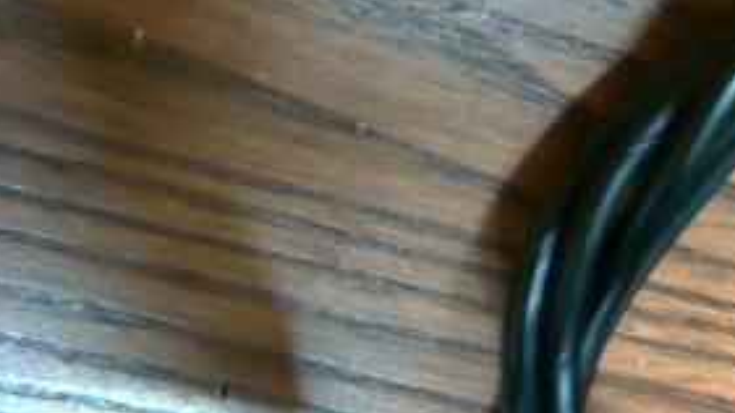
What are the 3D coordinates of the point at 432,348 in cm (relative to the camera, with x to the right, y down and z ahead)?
(0.9, 1.8, 10.9)

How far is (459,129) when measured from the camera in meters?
0.10

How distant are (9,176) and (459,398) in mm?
59

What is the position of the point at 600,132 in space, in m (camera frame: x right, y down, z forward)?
(0.028, -0.009, 0.098)

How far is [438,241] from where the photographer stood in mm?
104

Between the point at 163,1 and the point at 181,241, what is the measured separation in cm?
2.6

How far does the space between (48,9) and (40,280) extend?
0.03m

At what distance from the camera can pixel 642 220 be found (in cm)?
9.7

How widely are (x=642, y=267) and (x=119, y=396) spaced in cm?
6.4

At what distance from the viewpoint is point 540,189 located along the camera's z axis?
104 millimetres

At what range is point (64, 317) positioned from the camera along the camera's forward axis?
0.10 meters

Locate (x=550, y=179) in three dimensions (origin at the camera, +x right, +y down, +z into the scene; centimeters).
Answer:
(2.3, -0.3, 10.3)

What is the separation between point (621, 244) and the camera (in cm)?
9.8

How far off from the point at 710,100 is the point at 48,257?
7.4cm

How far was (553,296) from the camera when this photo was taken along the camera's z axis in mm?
100

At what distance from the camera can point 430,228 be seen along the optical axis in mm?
104

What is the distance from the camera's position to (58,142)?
95 mm
